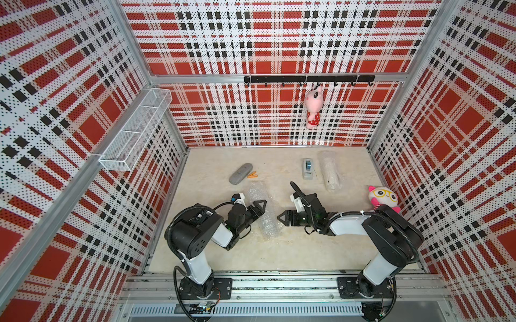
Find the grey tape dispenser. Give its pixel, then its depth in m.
(308, 164), 1.081 m
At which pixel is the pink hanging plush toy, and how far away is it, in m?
(313, 102), 0.924 m
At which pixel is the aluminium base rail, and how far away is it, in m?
(156, 291), 0.758 m
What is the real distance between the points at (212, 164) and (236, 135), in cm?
23.9
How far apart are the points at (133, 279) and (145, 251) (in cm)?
12.7
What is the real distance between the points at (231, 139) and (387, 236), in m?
1.003
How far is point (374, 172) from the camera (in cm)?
111.3
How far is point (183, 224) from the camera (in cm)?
51.4
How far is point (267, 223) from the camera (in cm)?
84.1
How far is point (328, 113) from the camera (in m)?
1.112
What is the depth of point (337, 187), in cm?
99.7
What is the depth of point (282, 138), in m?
1.272
